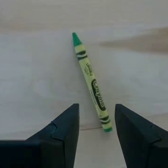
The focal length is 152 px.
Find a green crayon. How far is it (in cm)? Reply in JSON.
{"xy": [92, 80], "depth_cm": 13.3}
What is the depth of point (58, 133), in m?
0.063
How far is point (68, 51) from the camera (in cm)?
13.7
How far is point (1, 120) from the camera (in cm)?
13.8
